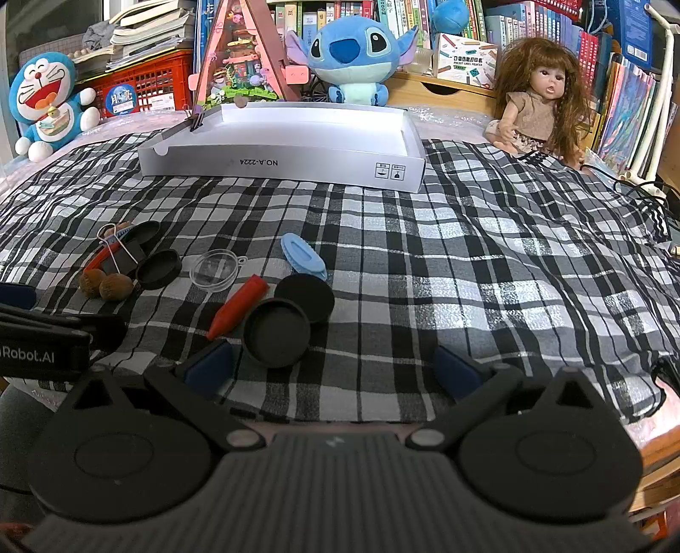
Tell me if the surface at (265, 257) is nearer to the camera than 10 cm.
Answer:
no
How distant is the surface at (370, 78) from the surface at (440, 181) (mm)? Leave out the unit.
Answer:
243
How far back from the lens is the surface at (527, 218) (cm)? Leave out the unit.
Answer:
25.4
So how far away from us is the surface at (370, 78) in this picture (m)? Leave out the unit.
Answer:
0.423
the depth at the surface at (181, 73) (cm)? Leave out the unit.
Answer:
48.4
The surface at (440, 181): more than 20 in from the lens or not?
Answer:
no
